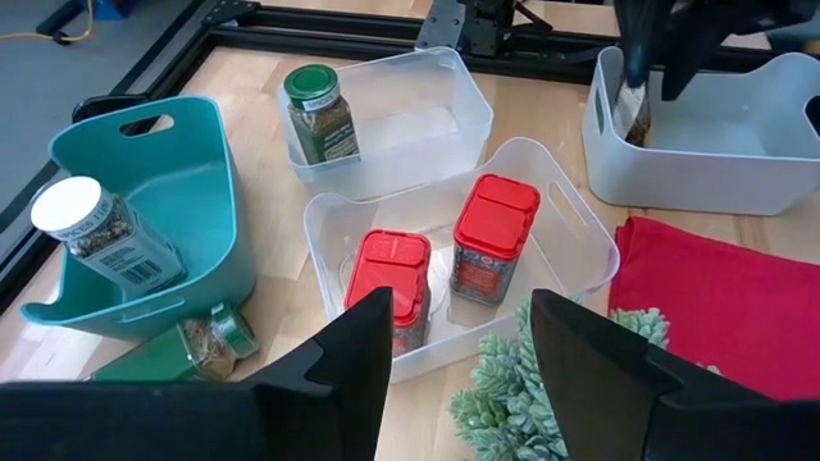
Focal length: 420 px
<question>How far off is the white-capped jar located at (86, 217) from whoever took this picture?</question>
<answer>272 mm</answer>
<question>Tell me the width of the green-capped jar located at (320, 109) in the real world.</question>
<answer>48 mm</answer>
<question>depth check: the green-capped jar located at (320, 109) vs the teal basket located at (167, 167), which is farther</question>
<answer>the teal basket</answer>
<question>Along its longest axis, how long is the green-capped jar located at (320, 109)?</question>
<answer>81 mm</answer>
